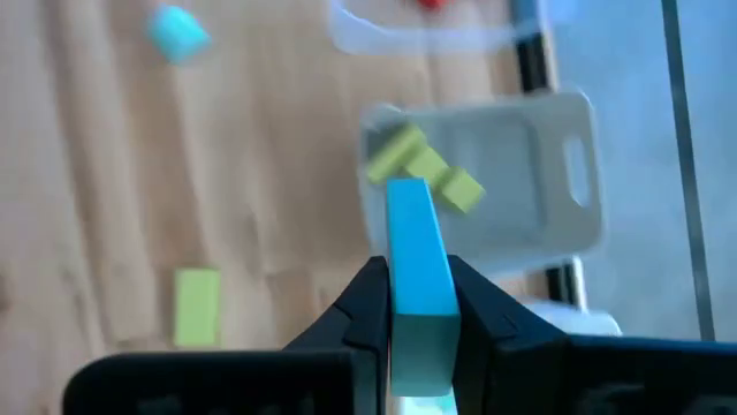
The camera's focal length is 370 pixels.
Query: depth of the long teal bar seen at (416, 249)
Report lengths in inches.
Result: About 3.8 inches.
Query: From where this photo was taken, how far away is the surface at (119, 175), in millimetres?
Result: About 299 millimetres.
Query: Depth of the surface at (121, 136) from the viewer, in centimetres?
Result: About 29.9 centimetres.
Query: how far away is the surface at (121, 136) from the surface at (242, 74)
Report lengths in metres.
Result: About 0.109 metres.
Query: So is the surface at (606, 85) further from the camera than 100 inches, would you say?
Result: No.
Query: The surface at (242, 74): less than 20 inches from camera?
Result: Yes.
